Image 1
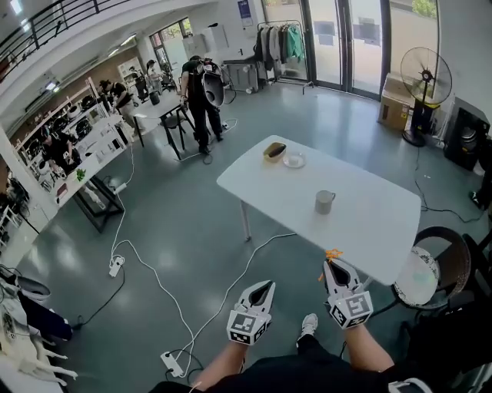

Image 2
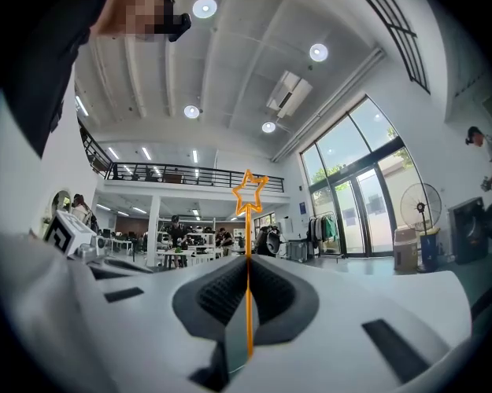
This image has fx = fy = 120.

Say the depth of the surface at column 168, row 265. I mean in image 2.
7.2 feet
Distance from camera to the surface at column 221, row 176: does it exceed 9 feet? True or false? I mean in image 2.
true
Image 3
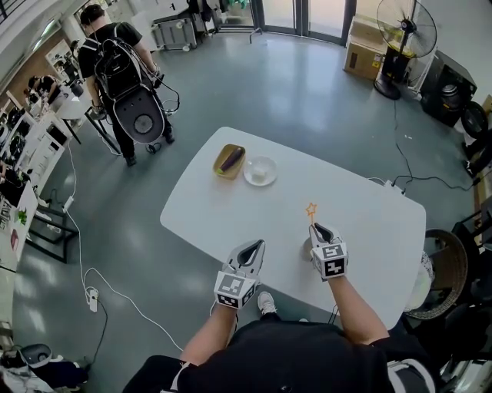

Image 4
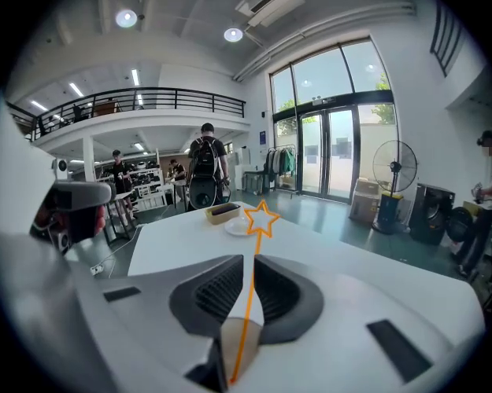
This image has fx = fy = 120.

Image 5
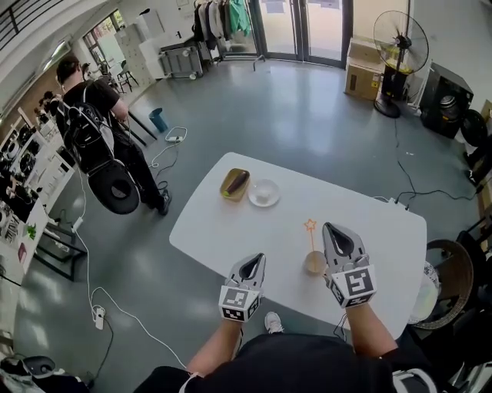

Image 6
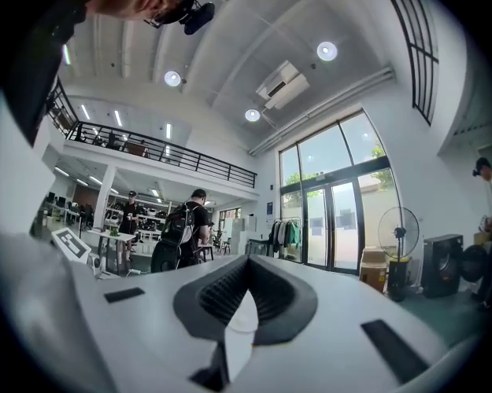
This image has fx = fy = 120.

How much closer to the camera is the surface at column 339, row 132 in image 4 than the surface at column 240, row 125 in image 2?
9.6 feet
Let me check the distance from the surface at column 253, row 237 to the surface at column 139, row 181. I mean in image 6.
17.6 feet
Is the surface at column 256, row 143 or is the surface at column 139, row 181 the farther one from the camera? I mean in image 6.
the surface at column 256, row 143
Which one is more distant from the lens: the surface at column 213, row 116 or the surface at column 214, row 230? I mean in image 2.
the surface at column 213, row 116
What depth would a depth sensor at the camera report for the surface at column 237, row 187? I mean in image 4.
16.9 feet
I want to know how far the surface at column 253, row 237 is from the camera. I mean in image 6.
15.9 feet
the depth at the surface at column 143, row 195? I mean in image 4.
11.1 feet
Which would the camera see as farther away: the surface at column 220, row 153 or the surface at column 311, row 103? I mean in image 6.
the surface at column 220, row 153
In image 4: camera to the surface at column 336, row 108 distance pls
7.2 feet
